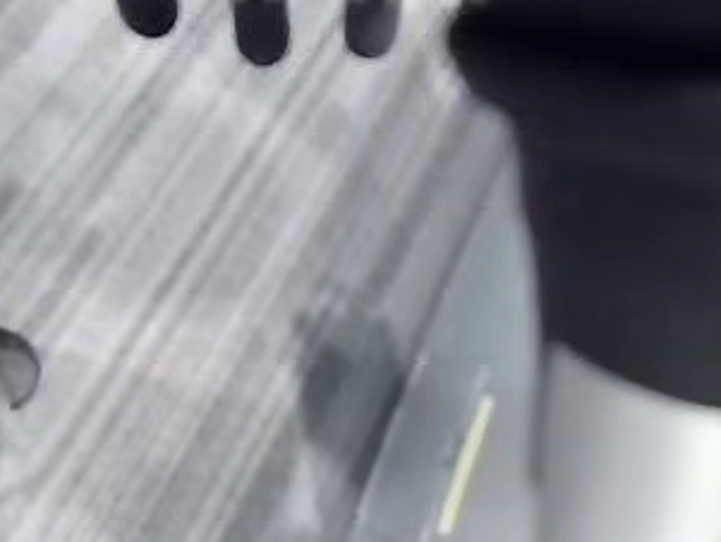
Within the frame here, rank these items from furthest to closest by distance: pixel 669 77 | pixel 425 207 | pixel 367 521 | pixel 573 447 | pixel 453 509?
pixel 425 207, pixel 367 521, pixel 453 509, pixel 573 447, pixel 669 77

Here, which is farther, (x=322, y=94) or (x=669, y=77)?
(x=322, y=94)

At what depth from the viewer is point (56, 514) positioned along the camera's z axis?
1.680ft

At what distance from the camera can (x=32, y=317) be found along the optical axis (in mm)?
511

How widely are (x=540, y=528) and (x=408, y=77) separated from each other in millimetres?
623

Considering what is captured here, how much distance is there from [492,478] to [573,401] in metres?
0.42

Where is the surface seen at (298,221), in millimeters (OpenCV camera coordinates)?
(-54, -43, 617)

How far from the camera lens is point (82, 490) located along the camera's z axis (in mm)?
521

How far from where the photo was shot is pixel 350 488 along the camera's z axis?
618 millimetres

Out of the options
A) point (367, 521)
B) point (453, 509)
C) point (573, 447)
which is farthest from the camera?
point (367, 521)

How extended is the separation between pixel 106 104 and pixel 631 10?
0.55 m

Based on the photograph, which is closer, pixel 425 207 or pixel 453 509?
pixel 453 509

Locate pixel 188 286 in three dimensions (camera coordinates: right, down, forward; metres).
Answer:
(-0.137, 0.012, 0.567)

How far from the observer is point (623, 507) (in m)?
0.08

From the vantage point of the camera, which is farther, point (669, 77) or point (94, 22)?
point (94, 22)

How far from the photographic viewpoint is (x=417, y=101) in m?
0.69

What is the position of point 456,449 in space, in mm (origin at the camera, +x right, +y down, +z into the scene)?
(65, 121, 522)

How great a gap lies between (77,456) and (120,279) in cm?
13.0

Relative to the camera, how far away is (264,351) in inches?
23.36

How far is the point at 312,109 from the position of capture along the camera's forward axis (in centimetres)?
63.3

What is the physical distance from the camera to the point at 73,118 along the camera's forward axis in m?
0.53

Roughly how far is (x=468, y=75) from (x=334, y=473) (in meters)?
0.58

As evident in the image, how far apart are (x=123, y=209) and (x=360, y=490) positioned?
0.30 m
